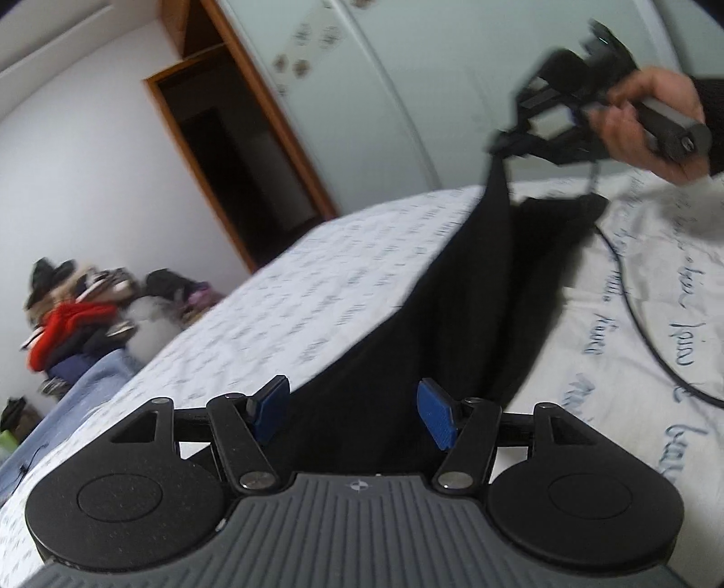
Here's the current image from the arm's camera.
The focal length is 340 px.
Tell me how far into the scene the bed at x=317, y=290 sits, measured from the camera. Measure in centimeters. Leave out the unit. 51.7
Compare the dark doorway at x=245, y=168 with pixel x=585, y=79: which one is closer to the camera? pixel x=585, y=79
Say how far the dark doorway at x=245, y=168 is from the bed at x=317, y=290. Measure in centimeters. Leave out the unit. 364.2
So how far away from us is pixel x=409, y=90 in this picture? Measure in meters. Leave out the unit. 0.791
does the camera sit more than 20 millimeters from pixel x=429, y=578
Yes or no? Yes
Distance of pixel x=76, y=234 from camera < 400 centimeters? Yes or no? Yes
